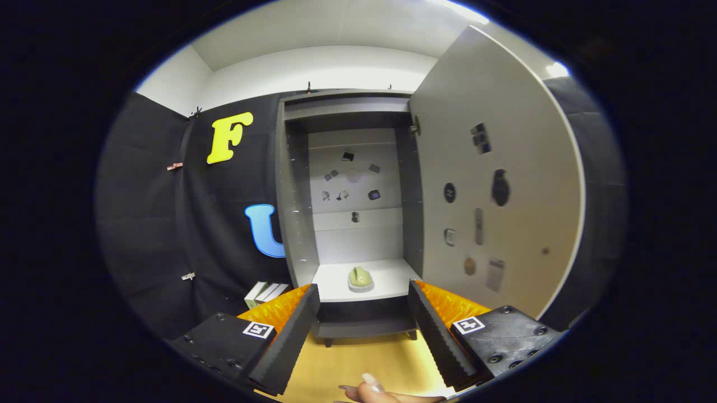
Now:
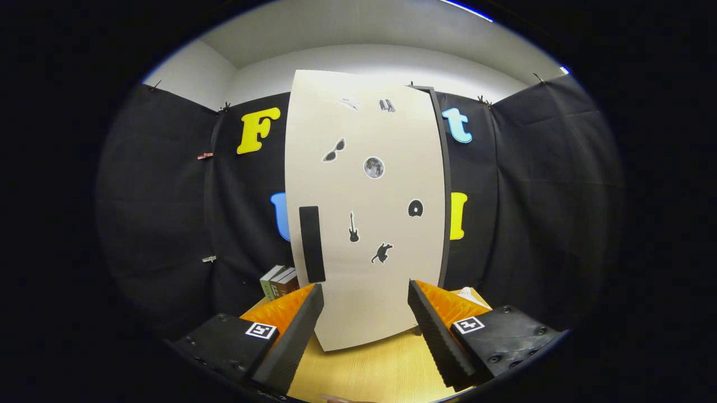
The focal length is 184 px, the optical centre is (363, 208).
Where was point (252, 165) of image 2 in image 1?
[224, 175]
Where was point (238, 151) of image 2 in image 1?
[209, 160]
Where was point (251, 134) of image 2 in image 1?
[222, 142]
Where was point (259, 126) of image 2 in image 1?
[230, 133]
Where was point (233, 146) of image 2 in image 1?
[204, 155]
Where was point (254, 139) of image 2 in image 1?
[225, 147]
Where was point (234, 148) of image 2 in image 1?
[205, 157]
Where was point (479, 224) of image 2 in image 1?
hidden
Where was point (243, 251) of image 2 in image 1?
[221, 267]
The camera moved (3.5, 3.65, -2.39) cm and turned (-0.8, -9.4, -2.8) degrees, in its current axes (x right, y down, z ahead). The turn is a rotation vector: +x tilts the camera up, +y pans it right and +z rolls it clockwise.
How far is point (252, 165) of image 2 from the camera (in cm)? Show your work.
In image 1: (224, 175)
Lens distortion: too large to triangulate
Depth by eye ≈ 80.4 cm
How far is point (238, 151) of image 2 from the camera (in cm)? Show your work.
In image 1: (209, 160)
Lens distortion: too large to triangulate
Depth by eye ≈ 79.2 cm
